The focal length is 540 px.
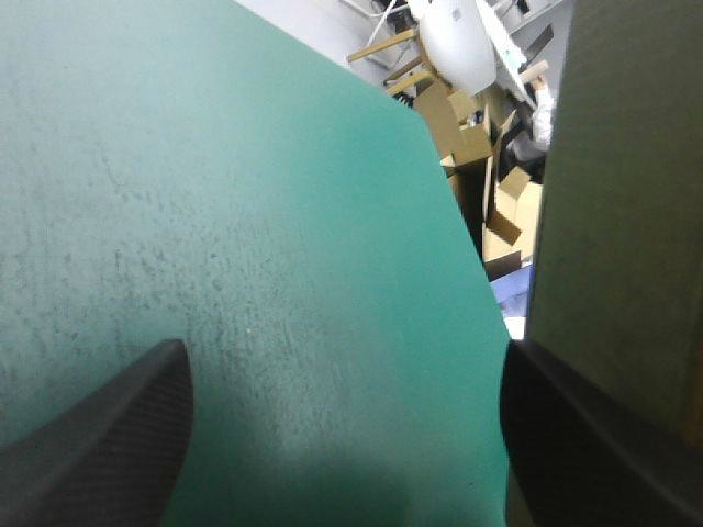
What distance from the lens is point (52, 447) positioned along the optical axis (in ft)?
0.248

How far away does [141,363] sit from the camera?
102 mm

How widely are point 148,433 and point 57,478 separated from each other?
0.028 meters

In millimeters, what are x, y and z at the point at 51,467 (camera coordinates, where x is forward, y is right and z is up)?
(70, -38, -30)

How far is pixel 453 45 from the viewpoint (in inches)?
77.32

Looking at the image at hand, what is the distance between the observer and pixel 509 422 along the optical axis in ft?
0.377

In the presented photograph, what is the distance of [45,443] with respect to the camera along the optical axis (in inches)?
3.02

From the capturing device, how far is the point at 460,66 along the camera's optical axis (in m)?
1.987

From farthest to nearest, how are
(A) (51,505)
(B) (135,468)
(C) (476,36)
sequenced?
(C) (476,36) → (B) (135,468) → (A) (51,505)

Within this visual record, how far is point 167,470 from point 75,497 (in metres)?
0.036

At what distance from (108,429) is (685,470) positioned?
80mm

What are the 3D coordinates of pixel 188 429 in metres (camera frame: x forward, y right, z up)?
(0.115, -0.033, -0.041)

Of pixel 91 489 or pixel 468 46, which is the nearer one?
pixel 91 489

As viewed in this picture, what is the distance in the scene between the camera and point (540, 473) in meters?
0.101

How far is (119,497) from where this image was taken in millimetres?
85

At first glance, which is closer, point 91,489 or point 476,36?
point 91,489

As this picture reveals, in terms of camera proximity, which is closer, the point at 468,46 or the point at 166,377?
the point at 166,377

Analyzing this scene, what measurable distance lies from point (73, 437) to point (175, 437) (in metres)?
0.032

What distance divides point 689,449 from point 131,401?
84 millimetres

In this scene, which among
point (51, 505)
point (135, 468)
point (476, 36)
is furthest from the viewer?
point (476, 36)

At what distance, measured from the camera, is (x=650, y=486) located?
0.067 m

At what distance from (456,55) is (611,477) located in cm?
205.4

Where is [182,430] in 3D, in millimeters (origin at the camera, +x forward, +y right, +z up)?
(112, -34, -40)
